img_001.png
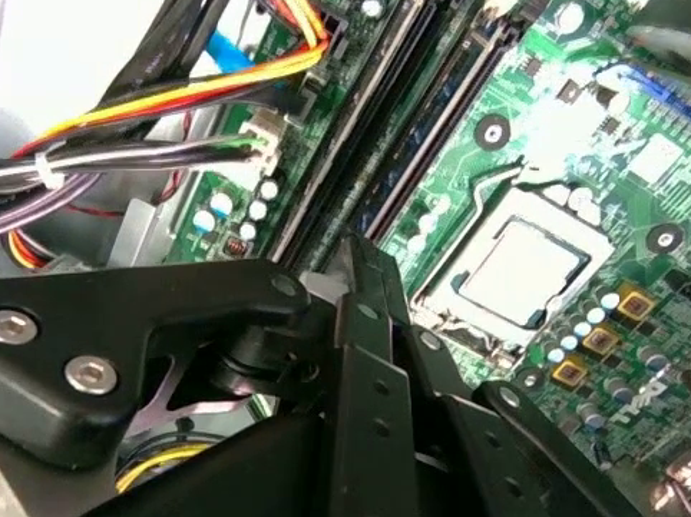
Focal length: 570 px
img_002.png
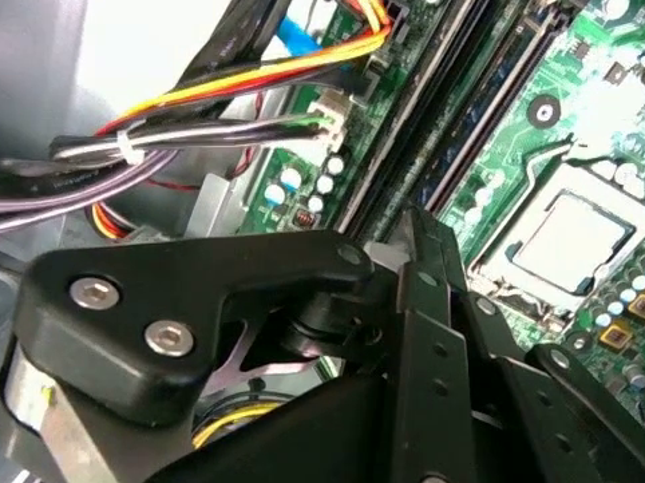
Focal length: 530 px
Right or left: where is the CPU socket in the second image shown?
right
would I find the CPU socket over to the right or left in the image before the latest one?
right
